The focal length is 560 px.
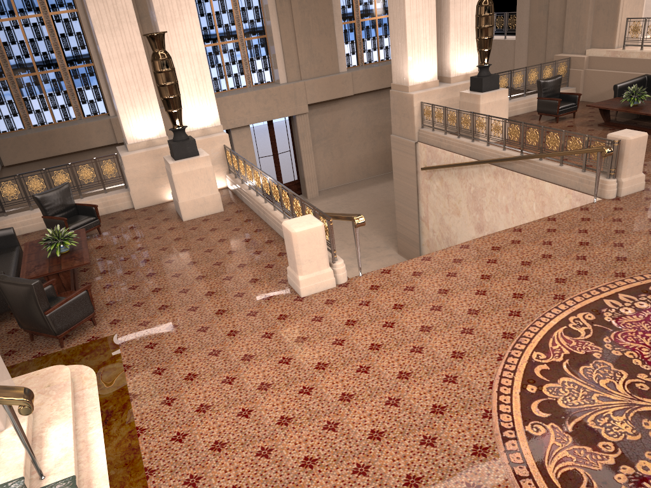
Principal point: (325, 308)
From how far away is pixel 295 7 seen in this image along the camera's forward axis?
1644 cm

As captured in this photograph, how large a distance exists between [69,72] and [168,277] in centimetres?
1123

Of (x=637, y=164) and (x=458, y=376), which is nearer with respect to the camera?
(x=458, y=376)

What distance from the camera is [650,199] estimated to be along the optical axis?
769 cm

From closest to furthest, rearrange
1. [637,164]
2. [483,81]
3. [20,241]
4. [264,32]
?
[637,164]
[20,241]
[483,81]
[264,32]

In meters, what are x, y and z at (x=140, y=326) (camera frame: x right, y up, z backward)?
(-2.09, -0.21, -6.33)

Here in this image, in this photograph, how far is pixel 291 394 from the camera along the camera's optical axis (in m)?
4.92

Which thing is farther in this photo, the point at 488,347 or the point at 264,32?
the point at 264,32

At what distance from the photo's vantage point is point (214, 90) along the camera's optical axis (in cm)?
1713

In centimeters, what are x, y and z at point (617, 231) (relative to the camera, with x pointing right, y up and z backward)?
(362, 95, -694)

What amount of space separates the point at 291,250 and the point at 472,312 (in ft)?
6.90

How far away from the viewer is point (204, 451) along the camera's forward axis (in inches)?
174

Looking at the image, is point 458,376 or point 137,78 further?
point 137,78

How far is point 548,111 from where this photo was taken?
11834 millimetres

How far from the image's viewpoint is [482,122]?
998 centimetres

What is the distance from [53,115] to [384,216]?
9791 millimetres

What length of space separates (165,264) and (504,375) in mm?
4957

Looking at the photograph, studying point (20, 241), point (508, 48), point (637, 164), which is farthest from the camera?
point (508, 48)

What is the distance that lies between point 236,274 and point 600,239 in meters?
4.53

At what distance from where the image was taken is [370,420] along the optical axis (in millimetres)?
4498

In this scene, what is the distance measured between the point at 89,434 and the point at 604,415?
4.17 m

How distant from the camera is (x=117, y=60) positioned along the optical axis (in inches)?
369

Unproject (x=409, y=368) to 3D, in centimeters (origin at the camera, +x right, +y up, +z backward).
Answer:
(76, -54, -504)
